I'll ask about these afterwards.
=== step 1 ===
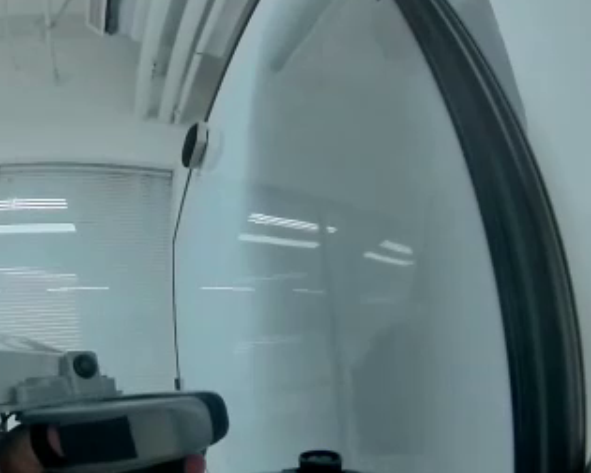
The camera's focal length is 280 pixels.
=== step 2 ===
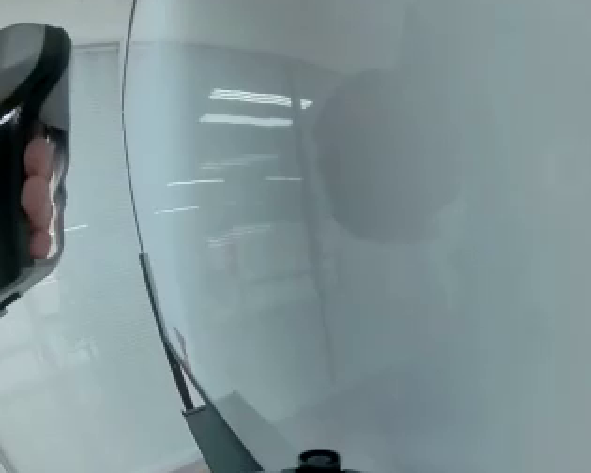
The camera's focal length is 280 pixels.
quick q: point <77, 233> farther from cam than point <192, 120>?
yes
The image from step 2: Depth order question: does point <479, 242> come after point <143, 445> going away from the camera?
no
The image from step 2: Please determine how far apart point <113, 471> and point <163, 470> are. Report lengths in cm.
29.1 centimetres
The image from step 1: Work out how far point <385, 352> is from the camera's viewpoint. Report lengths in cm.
11.6 centimetres
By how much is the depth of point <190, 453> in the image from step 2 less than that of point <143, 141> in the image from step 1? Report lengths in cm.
46.0 centimetres
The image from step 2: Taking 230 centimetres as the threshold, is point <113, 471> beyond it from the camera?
no
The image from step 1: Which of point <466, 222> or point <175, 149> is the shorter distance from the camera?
point <466, 222>
